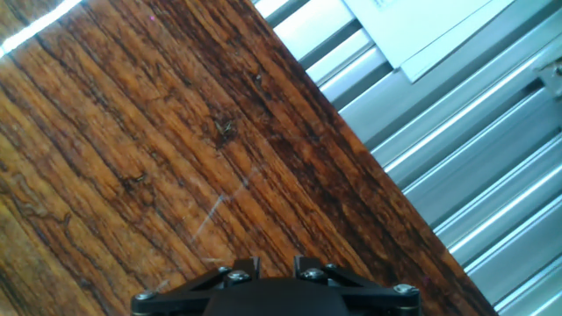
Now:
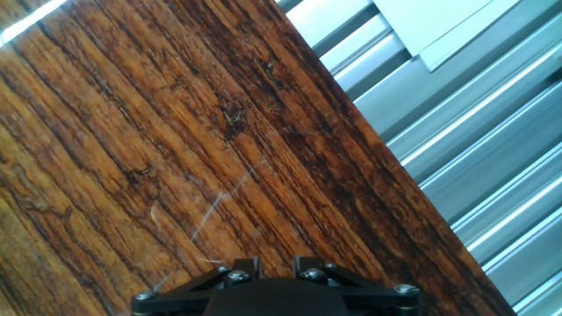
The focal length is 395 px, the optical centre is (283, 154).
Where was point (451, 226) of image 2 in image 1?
[434, 230]
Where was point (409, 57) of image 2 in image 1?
[391, 69]
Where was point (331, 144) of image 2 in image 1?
[318, 152]
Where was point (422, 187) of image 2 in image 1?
[405, 192]
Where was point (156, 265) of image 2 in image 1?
[152, 268]
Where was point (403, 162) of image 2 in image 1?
[387, 169]
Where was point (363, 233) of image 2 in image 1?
[349, 236]
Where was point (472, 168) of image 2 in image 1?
[453, 174]
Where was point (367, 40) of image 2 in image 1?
[352, 52]
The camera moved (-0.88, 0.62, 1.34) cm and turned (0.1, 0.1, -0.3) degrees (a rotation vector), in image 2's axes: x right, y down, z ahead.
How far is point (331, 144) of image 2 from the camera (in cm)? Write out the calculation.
Same point in image 1: (318, 152)
Lens distortion: small
Corrected for the turn = (318, 152) rotated by (-0.1, -0.1, 0.3) degrees = (317, 153)
Parallax in x = 317 - 331 = -14 px
Pixels from centre = 317 - 283 = 34 px
Depth = (focal length × move right - pixels from centre × move ahead) / parallax = (395 × (-0.88) - 34 × 1.34) / (-14) = (-347.6 - 45.56) / (-14) = -393.16 / (-14) = 28.1 cm
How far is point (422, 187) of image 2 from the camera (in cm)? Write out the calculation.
Same point in image 1: (405, 192)
Lens distortion: small
Corrected for the turn = (405, 192) rotated by (-0.1, -0.1, 0.3) degrees = (404, 193)
Parallax in x = 404 - 422 = -18 px
Pixels from centre = 404 - 283 = 121 px
Depth = (focal length × move right - pixels from centre × move ahead) / parallax = (395 × (-0.88) - 121 × 1.34) / (-18) = (-347.6 - 162.14) / (-18) = -509.74 / (-18) = 28.3 cm
